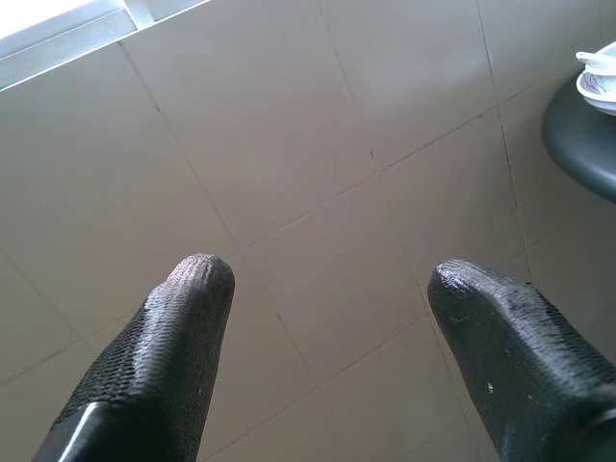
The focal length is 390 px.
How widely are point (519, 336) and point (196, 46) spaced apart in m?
0.390

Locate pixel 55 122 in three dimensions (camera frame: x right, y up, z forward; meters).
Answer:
(-0.231, 0.099, 0.354)

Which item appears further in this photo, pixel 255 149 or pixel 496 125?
pixel 496 125

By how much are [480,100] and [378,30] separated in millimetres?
170

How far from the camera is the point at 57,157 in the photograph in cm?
36.2

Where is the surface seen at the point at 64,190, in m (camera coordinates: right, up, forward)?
(-0.235, 0.039, 0.372)

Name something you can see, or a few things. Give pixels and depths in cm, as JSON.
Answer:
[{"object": "tiled wall", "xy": [288, 144], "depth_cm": 43.1}]

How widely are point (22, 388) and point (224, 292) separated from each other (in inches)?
17.98

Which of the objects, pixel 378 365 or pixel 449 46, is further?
pixel 378 365

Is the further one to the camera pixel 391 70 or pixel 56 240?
pixel 391 70

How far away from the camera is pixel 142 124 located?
1.238 feet

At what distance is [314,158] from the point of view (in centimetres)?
44.6

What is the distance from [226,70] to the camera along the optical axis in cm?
38.6

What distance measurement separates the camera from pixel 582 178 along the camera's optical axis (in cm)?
36.9

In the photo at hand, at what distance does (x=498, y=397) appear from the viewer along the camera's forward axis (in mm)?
72

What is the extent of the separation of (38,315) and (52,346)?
1.55 inches

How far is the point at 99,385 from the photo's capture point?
0.057 meters

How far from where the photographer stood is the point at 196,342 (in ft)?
0.236
